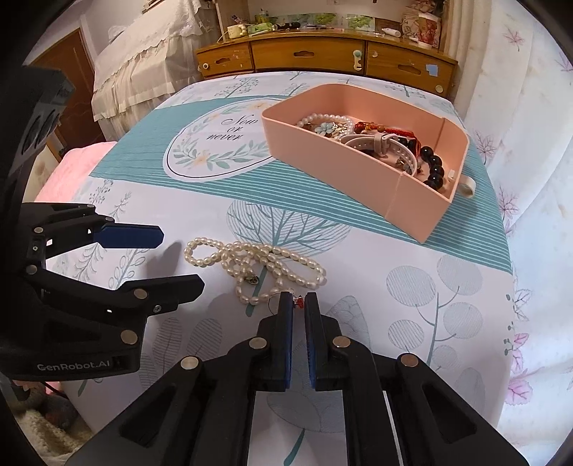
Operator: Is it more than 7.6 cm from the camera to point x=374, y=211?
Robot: Yes
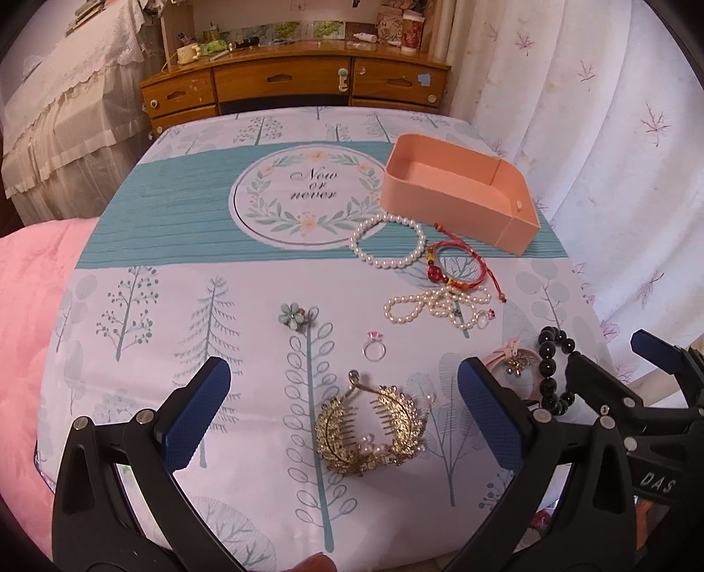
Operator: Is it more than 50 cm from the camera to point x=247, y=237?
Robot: No
